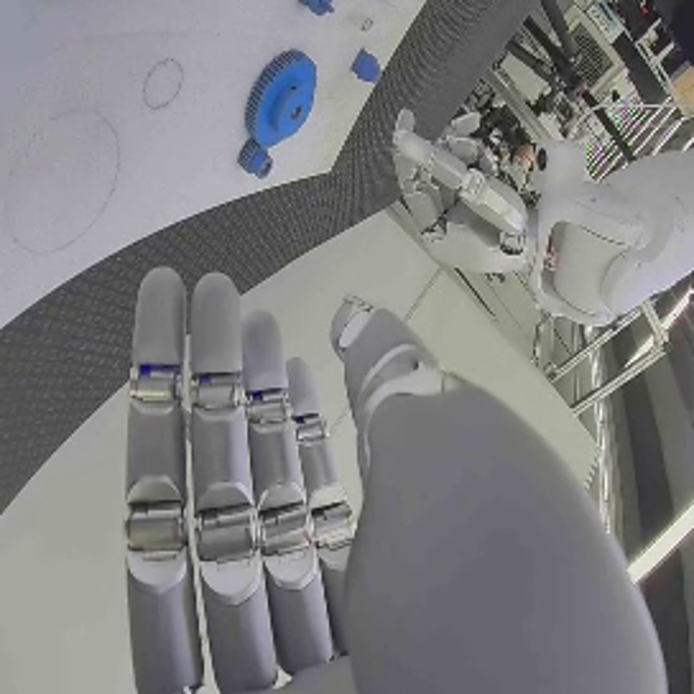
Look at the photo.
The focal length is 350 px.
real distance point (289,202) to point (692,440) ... 3393 mm
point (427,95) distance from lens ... 443 mm
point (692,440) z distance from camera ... 1937 mm
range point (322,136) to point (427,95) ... 226 mm
